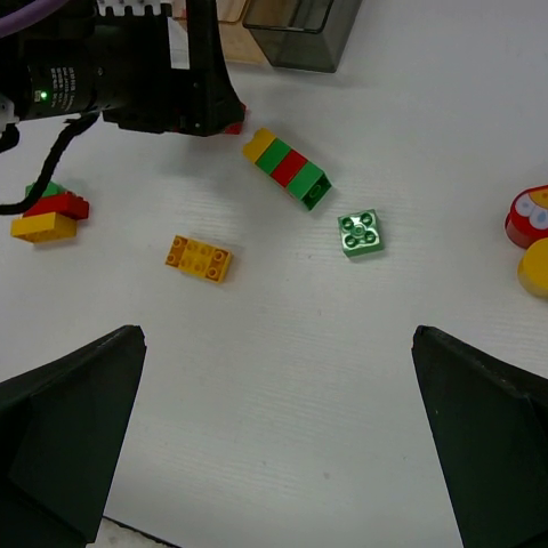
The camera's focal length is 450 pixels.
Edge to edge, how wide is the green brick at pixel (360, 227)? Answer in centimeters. 3 cm
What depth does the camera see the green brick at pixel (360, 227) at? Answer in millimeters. 373 mm
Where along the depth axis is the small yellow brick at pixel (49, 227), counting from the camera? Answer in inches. 19 in
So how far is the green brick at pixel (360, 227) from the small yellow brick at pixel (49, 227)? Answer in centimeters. 33 cm
